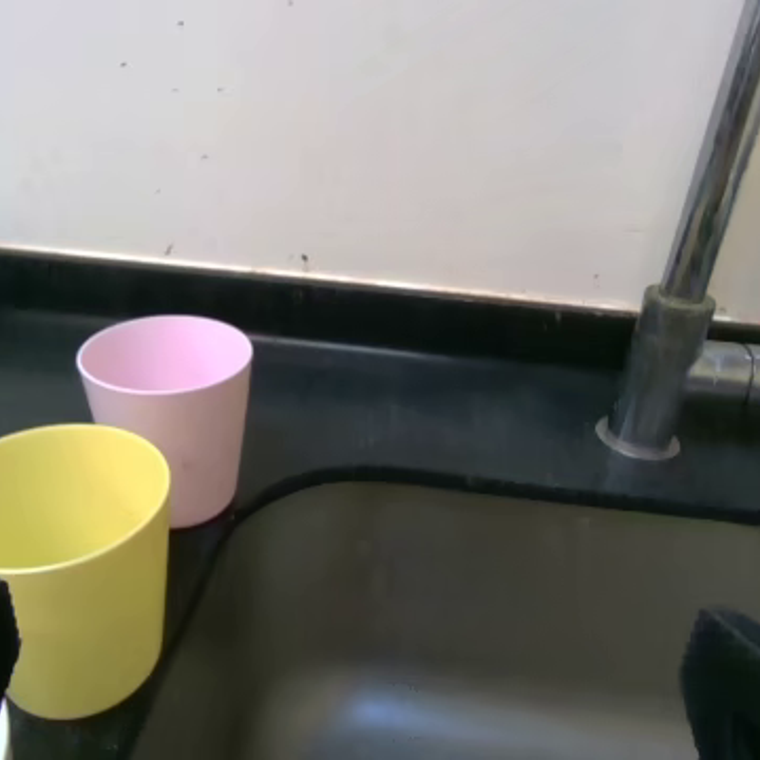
For a vector drawn from the pink cup at (163, 366) to the yellow cup at (45, 516) in image coordinates, does its horizontal component point right or left? Left
Which horizontal direction in the camera image points from the faucet toward the pink cup at (163, 366): right or left? Left
After rotating the frame by 180°, which direction from the yellow cup at (45, 516), left or right, would you look to find the faucet? Left
If this photo were flipped upside down, would the faucet appear below the yellow cup at (45, 516)? Yes
To drag a selection box from the center of the faucet to the center of the yellow cup at (45, 516) in top-origin pixel coordinates, would the y displacement be negative or positive? Positive
